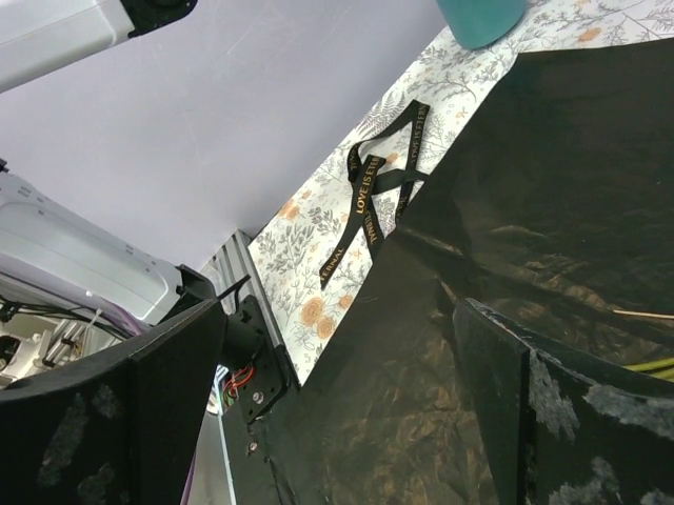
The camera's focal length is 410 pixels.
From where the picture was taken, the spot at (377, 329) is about 0.43 m away.
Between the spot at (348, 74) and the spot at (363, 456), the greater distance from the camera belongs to the spot at (348, 74).
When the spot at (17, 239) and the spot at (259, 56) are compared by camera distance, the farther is the spot at (259, 56).
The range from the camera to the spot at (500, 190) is 0.42 m.
